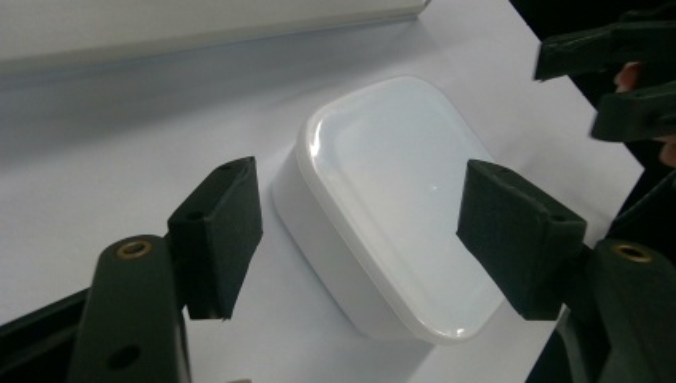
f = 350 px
- Which is further off, the box near (391,200) or the point at (493,192)?
A: the point at (493,192) B: the box near (391,200)
- B: the box near (391,200)
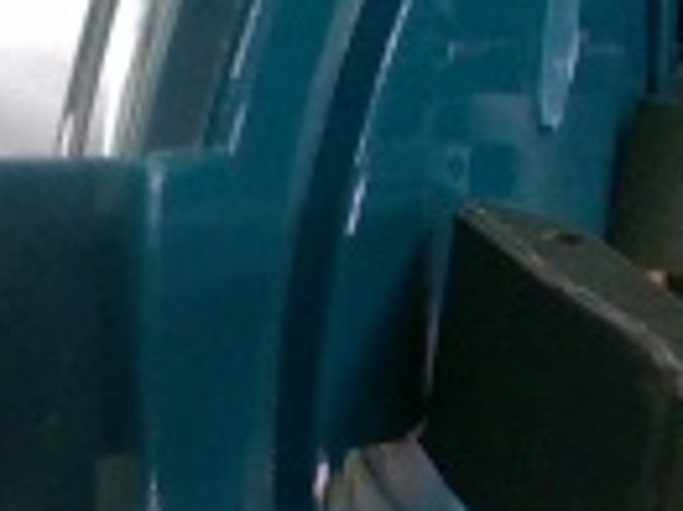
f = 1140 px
- Which is further off, the point at (190,398) or the dark teal lid near (430,211)?
A: the point at (190,398) B: the dark teal lid near (430,211)
- B: the dark teal lid near (430,211)
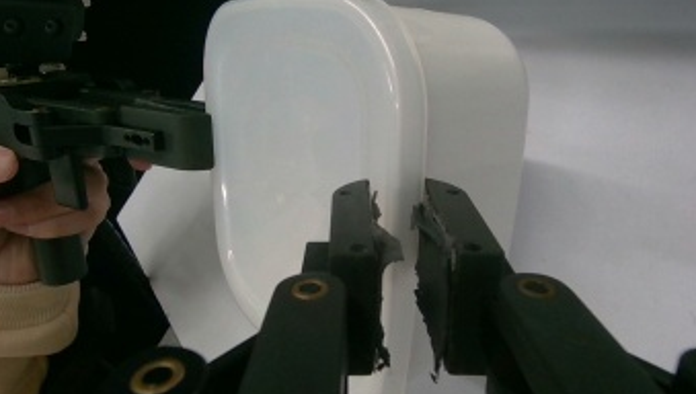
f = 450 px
- Which is further off, the container near (317,101) or the point at (62,50)?
A: the container near (317,101) B: the point at (62,50)
- B: the point at (62,50)
